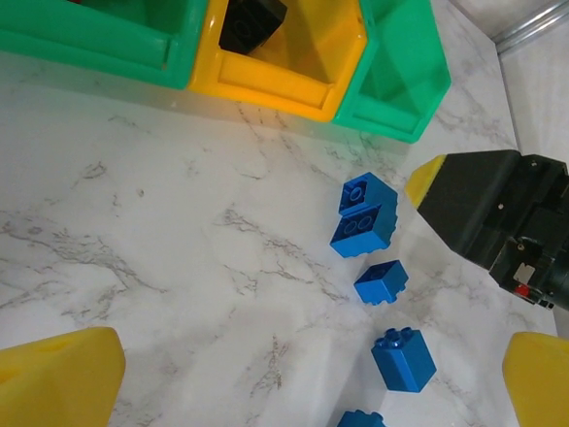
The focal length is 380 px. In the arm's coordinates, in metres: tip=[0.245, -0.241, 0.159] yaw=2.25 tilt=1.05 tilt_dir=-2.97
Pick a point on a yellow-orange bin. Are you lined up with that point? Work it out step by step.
Yellow-orange bin: at (287, 86)
Going straight down, the gripper lands at: (132, 355)
Error right in the image: about 0.062 m
Error up in the image: about 0.183 m
Image right, in the arm's axes = (cos(yaw), sin(yaw)) = (cos(2.25), sin(2.25)) = (-0.628, 0.778)
Image up, in the arm's axes = (-sin(yaw), cos(yaw)) = (-0.778, -0.628)
Move = error right * image right + error up * image up = 0.062 * (-0.628, 0.778) + 0.183 * (-0.778, -0.628) = (-0.181, -0.067) m
New position = tip + move = (0.245, -0.241) + (-0.181, -0.067) = (0.064, -0.308) m
Distance to move = sqrt((-0.181)^2 + (-0.067)^2) = 0.193 m
Lined up (within 0.02 m)? 0.193 >= 0.02, so no
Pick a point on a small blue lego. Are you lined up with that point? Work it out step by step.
Small blue lego: at (383, 280)
Going straight down, the gripper lands at: (132, 355)
Error right in the image: about 0.168 m
Error up in the image: about 0.061 m
Image right, in the arm's axes = (cos(yaw), sin(yaw)) = (cos(2.25), sin(2.25)) = (-0.628, 0.778)
Image up, in the arm's axes = (-sin(yaw), cos(yaw)) = (-0.778, -0.628)
Move = error right * image right + error up * image up = 0.168 * (-0.628, 0.778) + 0.061 * (-0.778, -0.628) = (-0.153, 0.092) m
New position = tip + move = (0.245, -0.241) + (-0.153, 0.092) = (0.092, -0.149) m
Distance to move = sqrt((-0.153)^2 + 0.092^2) = 0.179 m
Lined up (within 0.02 m)? 0.179 >= 0.02, so no
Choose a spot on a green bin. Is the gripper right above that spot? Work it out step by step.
Green bin: at (139, 39)
Going straight down, the gripper lands at: (132, 355)
Error right in the image: about -0.037 m
Error up in the image: about 0.160 m
Image right, in the arm's axes = (cos(yaw), sin(yaw)) = (cos(2.25), sin(2.25)) = (-0.628, 0.778)
Image up, in the arm's axes = (-sin(yaw), cos(yaw)) = (-0.778, -0.628)
Move = error right * image right + error up * image up = -0.037 * (-0.628, 0.778) + 0.160 * (-0.778, -0.628) = (-0.101, -0.129) m
New position = tip + move = (0.245, -0.241) + (-0.101, -0.129) = (0.144, -0.370) m
Distance to move = sqrt((-0.101)^2 + (-0.129)^2) = 0.164 m
Lined up (within 0.02 m)? 0.164 >= 0.02, so no
